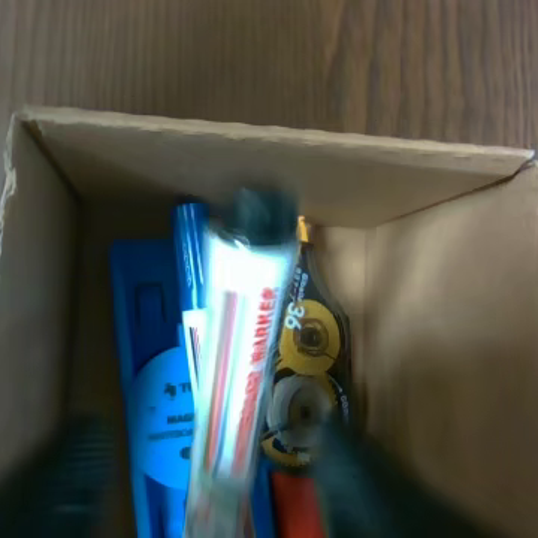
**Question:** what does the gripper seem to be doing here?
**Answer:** it looks like it's picking up a packaged marker from the box or putting it in.

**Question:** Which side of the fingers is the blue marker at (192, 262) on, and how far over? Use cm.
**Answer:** 0.5 left

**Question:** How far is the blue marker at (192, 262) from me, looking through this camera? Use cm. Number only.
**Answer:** 17.0

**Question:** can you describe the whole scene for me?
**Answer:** an open cardboard box sits on a brown wood-grain surface, seen from above. inside are stationery items, including a blue item with a light blue round label, a blue pen-like item, a correction tape with yellow and gray wheels, and a marker in clear packaging with red lettering. dark blurry gripper parts show at the bottom edge.

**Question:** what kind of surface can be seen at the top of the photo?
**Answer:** it's a brown surface with a wood grain look.

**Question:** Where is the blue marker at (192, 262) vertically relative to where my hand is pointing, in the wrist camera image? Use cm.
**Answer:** 0.2 up

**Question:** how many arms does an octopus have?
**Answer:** an octopus has eight arms.

